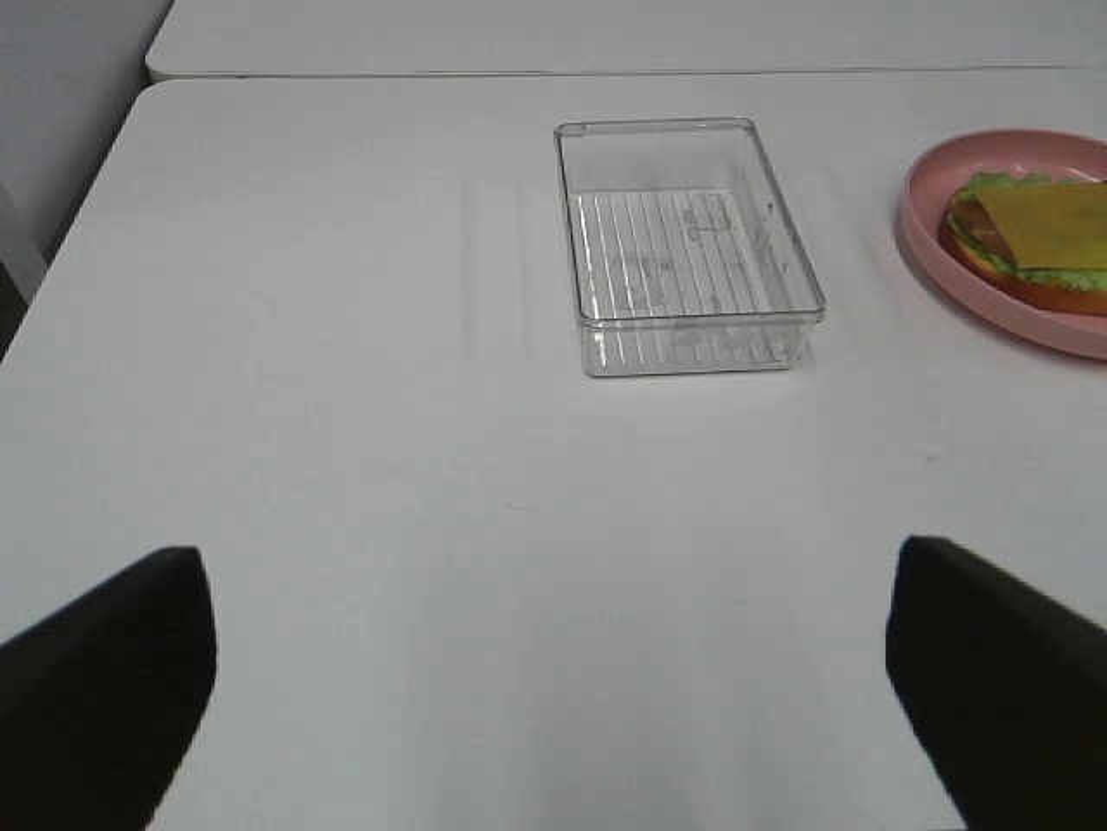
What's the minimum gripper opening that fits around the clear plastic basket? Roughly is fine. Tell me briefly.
The clear plastic basket measures 14 cm across.

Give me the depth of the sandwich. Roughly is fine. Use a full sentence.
From the viewpoint of this photo, the sandwich is 52 cm away.

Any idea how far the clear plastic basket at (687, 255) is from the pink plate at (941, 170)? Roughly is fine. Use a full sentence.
The real-world distance between the clear plastic basket at (687, 255) and the pink plate at (941, 170) is approximately 20 cm.

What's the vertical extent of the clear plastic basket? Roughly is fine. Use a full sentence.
As it sits, the clear plastic basket is 4 cm tall.

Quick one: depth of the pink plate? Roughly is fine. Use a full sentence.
The distance between the lens and the pink plate is 59 cm.

